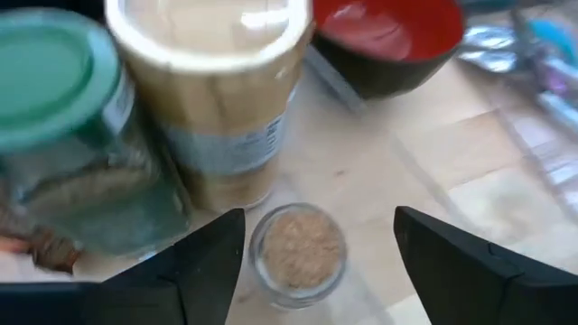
What is the depth value of the spot at pixel (70, 41)? (in meters) Answer: around 0.073 metres
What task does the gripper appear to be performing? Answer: The gripper appears to be reaching for a small round container filled with a brown substance.
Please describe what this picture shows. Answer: A black two-fingered gripper is positioned around a small clear container of brown material on a light surface, with jars, a bowl with a red interior and other blurred items nearby.
Depth comparison between the spot at pixel (213, 61) and the red bowl at pixel (388, 41): which is farther? Answer: the red bowl
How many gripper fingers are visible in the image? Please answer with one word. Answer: Two
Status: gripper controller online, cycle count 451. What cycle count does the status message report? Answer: 451 cycles
